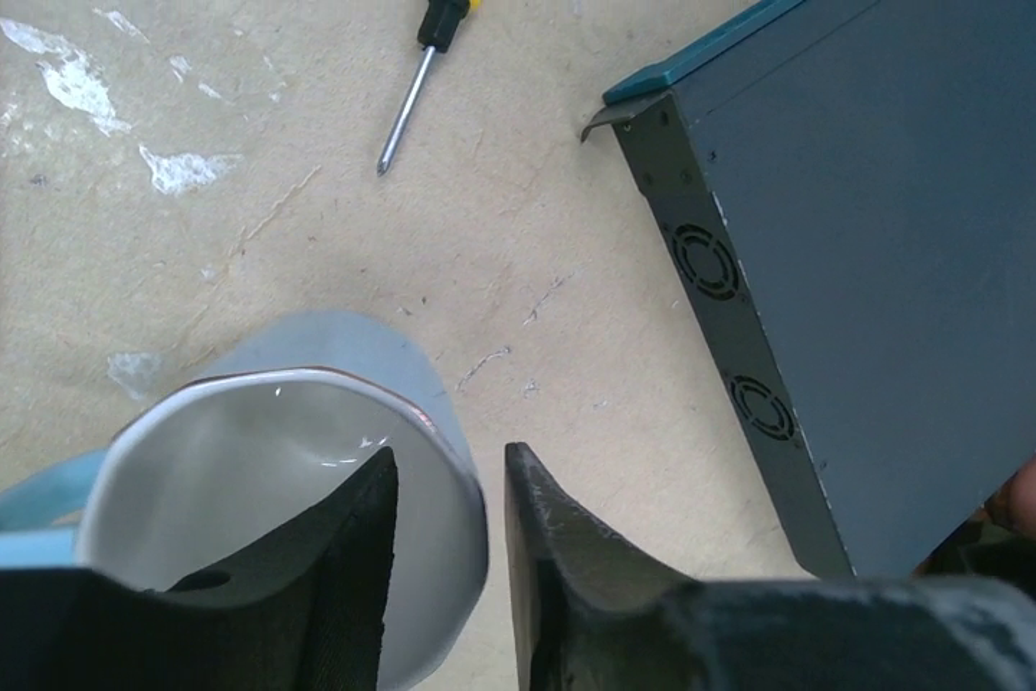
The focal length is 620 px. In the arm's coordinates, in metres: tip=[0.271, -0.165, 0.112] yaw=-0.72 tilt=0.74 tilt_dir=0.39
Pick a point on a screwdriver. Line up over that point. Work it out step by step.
Screwdriver: pixel (438, 43)
Where the gripper would land: (367, 372)
Offset right in the picture ≈ 0.023 m
Offset up in the picture ≈ 0.118 m
Picture right, in the arm's axes = (cos(yaw), sin(yaw)) = (cos(-0.72), sin(-0.72)) = (0.752, -0.659)
Picture up, in the arm's axes = (-sin(yaw), cos(yaw)) = (0.659, 0.752)
Move = offset right × picture right + offset up × picture up = 0.023 × (0.752, -0.659) + 0.118 × (0.659, 0.752) = (0.095, 0.074) m
Goal = tip + move = (0.271, -0.165) + (0.095, 0.074) = (0.366, -0.091) m
Length of the move = √(0.095² + 0.074²) = 0.120 m
Already lined up (within 0.02 m)? 0.120 ≥ 0.02, so no
